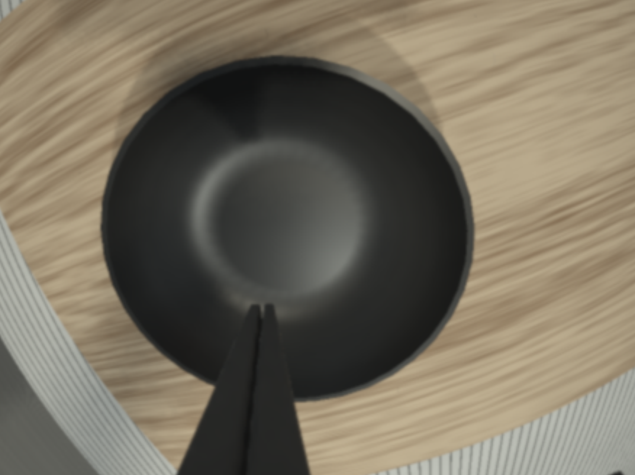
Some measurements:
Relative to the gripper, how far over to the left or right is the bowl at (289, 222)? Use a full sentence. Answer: Compared with the fingertips, the bowl sits off to the side by 0.7 centimeters right.
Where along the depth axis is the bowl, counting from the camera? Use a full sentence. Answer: The camera sees the bowl at a depth of 17.3 centimeters.
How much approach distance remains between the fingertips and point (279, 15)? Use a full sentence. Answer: To be level with point (279, 15), the gripper must still advance 7.9 centimeters.
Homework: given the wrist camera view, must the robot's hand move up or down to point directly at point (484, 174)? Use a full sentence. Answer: Going by the hand-eye camera, the hand must shift toward point (484, 174) up.
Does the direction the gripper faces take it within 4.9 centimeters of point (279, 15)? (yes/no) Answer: No.
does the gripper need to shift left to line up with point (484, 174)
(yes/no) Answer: No.
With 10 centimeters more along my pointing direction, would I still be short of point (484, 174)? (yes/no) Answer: No.
